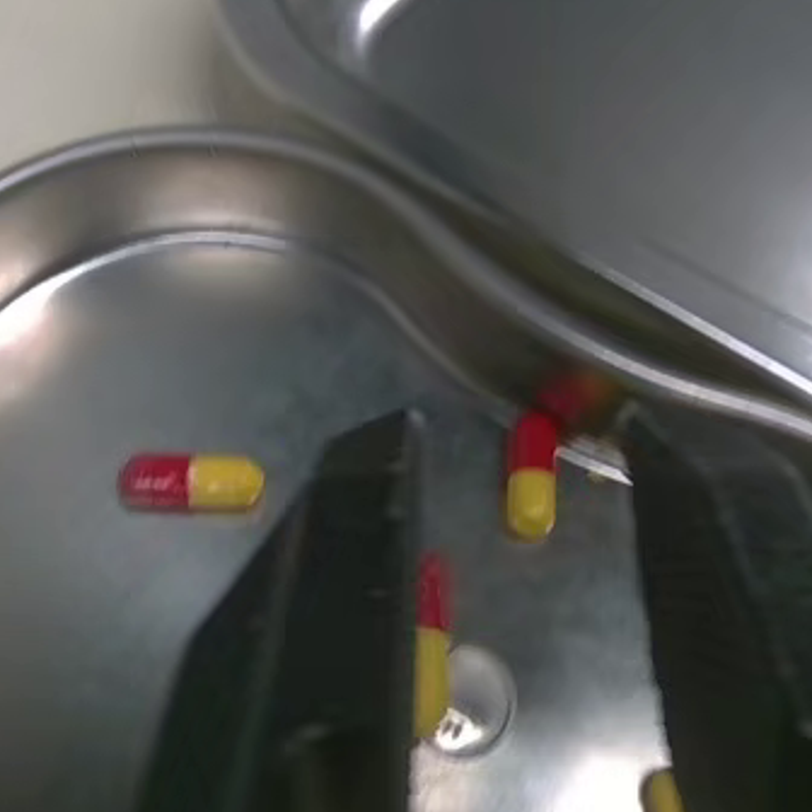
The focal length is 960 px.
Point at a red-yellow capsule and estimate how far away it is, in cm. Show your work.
Pixel: (532, 441)
Edge pixels: (529, 540), (533, 412)
Size in the image = √((533 - 529)² + (540 - 412)²) = 128 px
Actual size ≈ 2.0 cm
Depth = focal length · actual size / size in the image = 960 · 2.0 / 128 = 15.0 cm
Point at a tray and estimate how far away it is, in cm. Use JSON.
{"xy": [141, 291], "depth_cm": 15.6}
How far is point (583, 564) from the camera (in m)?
0.14
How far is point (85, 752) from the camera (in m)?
0.13
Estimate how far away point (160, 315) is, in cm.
15.6
